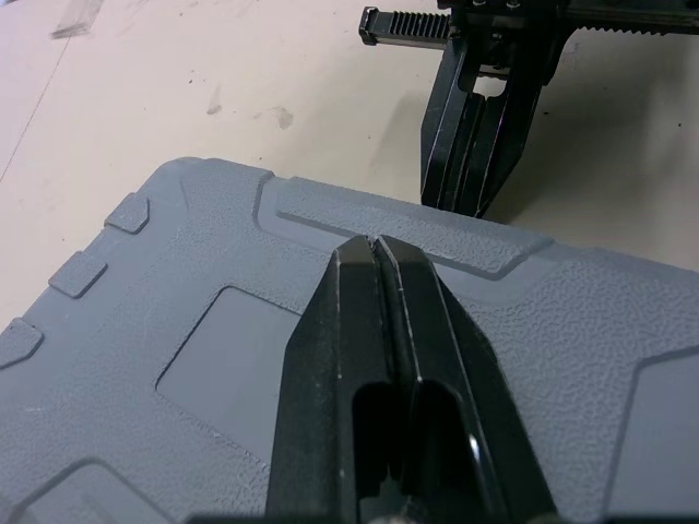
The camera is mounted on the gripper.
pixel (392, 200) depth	118mm
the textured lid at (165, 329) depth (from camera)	109mm
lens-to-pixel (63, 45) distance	319mm
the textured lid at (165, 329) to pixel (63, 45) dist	327mm
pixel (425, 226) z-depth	110mm
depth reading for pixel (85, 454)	95mm
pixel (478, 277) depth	96mm
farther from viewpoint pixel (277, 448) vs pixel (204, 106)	pixel (204, 106)
